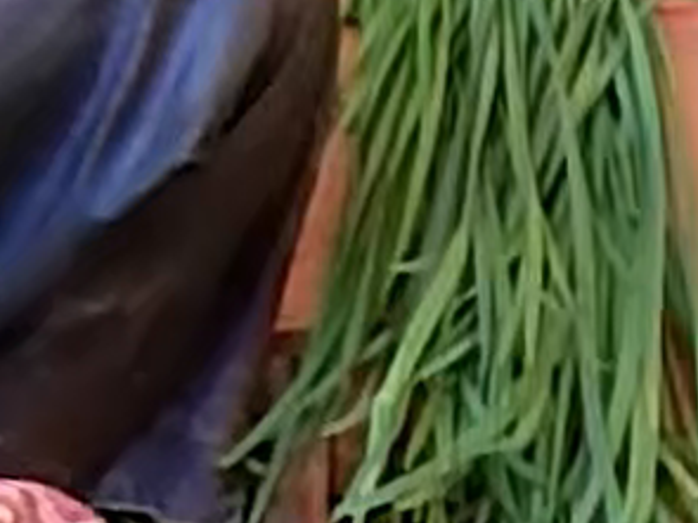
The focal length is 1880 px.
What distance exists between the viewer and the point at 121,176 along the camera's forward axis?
25.66 inches

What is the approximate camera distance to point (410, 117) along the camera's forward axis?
84.7 centimetres

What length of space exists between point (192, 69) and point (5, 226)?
0.277ft

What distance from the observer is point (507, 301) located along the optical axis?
751 mm

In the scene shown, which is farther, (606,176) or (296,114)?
(606,176)

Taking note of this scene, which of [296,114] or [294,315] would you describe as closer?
[296,114]

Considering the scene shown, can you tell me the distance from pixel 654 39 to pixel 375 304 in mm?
256

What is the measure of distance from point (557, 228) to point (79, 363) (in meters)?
0.21

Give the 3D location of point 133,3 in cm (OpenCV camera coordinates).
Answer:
(-7.0, -8.4, 63.0)

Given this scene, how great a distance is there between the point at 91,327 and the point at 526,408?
170mm

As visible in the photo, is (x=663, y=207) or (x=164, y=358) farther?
(x=663, y=207)

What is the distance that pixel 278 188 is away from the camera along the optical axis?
732 mm

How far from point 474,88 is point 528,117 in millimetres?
35

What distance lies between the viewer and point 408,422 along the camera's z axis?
2.425 ft

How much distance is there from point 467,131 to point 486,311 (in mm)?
119

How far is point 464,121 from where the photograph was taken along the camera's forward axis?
32.94 inches

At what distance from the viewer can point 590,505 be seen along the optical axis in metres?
0.72

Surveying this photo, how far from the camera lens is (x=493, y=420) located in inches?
28.83

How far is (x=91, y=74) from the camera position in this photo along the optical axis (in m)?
0.64

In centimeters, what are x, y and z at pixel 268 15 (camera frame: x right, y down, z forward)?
(-2.7, -8.4, 65.2)

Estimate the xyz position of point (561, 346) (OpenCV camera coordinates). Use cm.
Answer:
(8.5, 3.4, 74.9)
